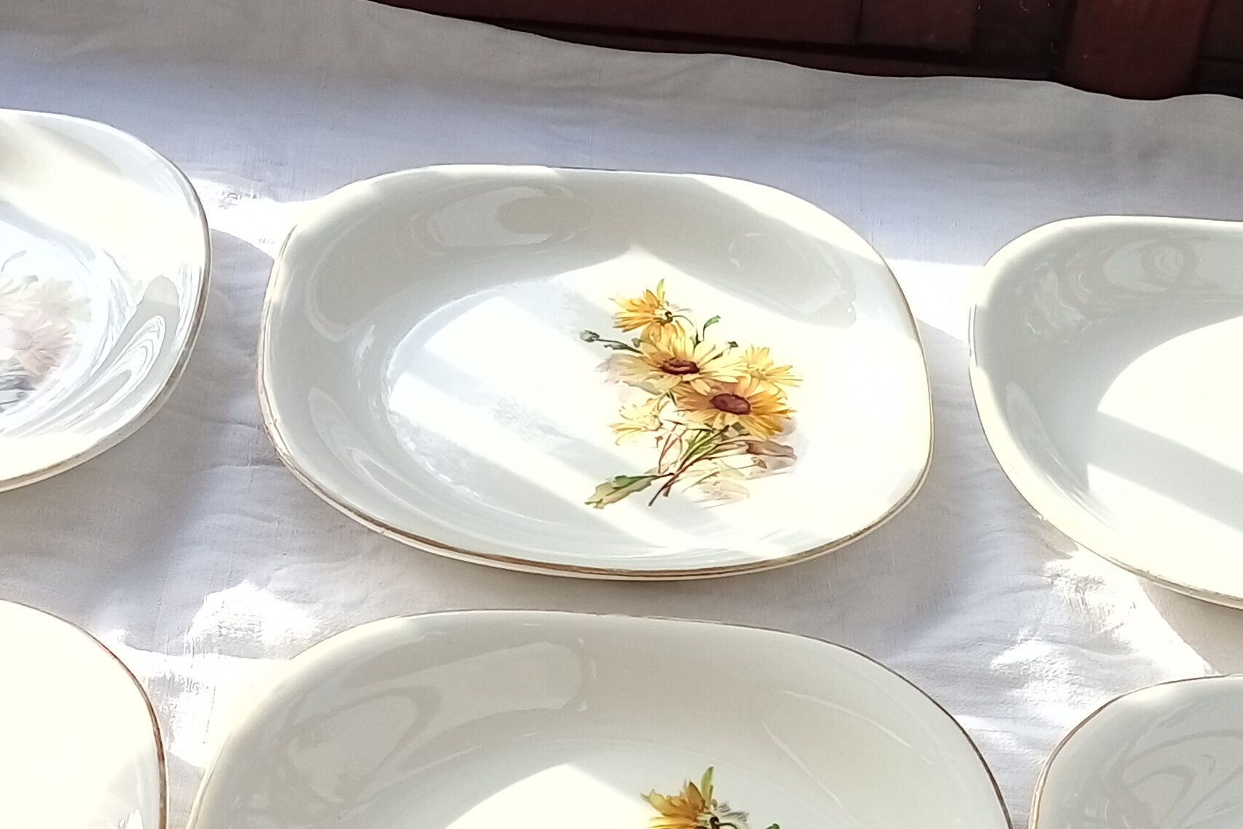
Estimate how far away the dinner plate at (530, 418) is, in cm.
86.9
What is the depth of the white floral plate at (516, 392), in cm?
86.9
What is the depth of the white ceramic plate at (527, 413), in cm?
86.9
